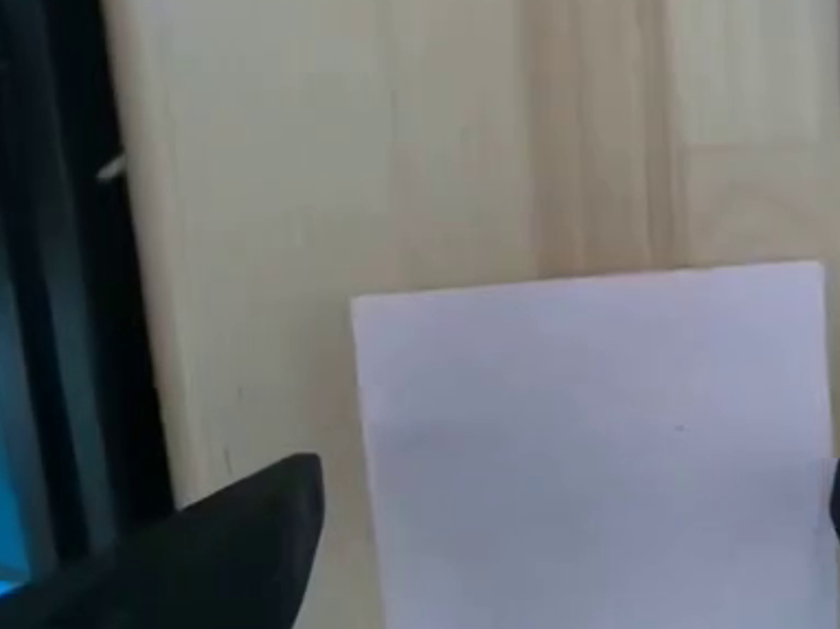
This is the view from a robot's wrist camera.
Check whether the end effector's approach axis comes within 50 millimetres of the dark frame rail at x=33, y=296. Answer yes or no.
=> No.
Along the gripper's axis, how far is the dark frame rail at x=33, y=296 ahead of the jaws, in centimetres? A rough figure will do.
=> 2 centimetres.
